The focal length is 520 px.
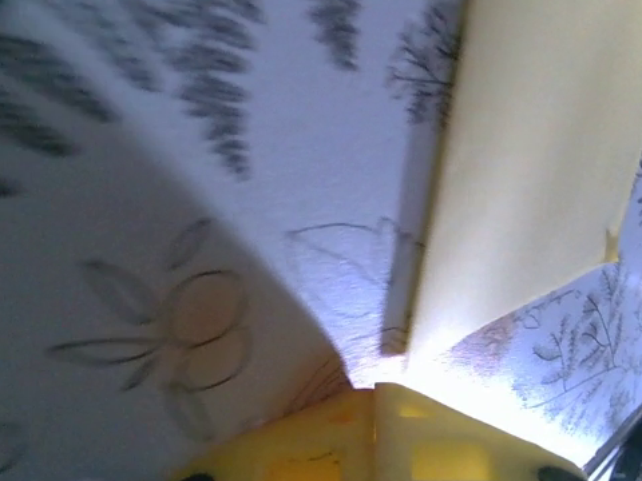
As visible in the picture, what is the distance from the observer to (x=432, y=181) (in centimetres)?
8.4

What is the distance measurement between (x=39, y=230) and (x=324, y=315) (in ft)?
0.136

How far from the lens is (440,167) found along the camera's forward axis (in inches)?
3.30

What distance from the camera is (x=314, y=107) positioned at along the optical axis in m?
0.064

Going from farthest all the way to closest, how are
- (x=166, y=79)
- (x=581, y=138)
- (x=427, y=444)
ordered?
(x=581, y=138), (x=427, y=444), (x=166, y=79)

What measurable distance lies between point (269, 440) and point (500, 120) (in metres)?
0.065

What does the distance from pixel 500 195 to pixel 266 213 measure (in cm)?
5.4

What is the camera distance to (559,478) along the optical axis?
0.196 ft

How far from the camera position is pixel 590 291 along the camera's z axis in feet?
0.519

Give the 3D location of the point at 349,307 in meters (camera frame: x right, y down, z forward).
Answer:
(0.005, 0.011, 0.082)

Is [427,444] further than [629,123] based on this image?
No

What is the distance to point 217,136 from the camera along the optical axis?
0.057 m

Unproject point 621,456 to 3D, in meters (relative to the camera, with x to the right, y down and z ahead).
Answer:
(0.187, 0.135, 0.312)

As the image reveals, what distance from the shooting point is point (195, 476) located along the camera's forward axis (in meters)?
0.067

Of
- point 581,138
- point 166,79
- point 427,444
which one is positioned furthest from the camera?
point 581,138

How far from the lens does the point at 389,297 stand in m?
0.088

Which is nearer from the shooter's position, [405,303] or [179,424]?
[179,424]

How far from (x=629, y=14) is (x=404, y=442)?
10.3 centimetres

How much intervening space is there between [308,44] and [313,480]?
0.059m

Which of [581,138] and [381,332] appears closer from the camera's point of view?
[381,332]

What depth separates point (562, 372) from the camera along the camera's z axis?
16.8cm

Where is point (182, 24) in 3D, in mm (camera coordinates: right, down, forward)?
(-13, -21, 50)
